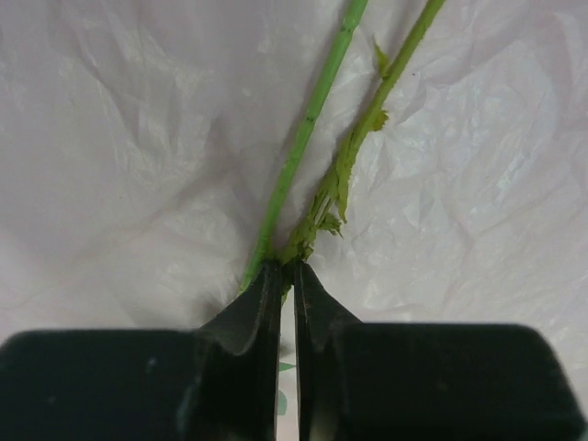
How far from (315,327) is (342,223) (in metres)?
0.063

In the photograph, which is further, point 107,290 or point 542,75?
point 107,290

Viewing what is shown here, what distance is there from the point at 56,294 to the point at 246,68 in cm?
12.2

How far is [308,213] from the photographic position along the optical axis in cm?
13.2

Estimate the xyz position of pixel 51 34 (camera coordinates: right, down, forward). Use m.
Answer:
(-0.063, -0.049, 0.092)

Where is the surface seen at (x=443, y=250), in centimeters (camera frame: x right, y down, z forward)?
(6.1, 1.1, 14.7)

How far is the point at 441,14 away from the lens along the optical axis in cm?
9.7

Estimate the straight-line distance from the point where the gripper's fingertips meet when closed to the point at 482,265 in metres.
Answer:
0.084

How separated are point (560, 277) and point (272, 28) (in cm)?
15.8

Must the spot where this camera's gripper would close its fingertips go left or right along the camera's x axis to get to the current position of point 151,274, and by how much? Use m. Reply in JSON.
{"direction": "left", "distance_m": 0.055}

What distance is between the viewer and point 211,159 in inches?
4.60

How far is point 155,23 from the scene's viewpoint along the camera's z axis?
0.093m

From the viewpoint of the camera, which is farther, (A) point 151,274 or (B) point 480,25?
(A) point 151,274

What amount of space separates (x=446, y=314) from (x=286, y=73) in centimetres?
13.3

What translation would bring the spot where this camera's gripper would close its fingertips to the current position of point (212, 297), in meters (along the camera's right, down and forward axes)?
(-0.032, 0.014, 0.006)

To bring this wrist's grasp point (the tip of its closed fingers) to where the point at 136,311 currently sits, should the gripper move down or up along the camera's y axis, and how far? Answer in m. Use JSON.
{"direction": "down", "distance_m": 0.021}

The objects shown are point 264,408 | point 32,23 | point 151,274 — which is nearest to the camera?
point 264,408

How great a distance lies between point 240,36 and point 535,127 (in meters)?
0.098

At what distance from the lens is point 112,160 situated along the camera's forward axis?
11.5cm

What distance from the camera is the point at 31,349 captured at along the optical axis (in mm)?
33

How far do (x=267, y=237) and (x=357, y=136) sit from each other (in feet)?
0.161

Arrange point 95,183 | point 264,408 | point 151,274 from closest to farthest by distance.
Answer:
1. point 264,408
2. point 95,183
3. point 151,274

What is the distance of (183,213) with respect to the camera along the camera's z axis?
0.422 feet

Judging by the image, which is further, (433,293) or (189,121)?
(433,293)

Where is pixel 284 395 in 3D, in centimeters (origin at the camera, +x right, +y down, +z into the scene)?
(-0.6, 9.7, 20.1)

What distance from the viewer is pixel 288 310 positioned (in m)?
0.162

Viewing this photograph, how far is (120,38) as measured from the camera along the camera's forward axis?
3.70 inches
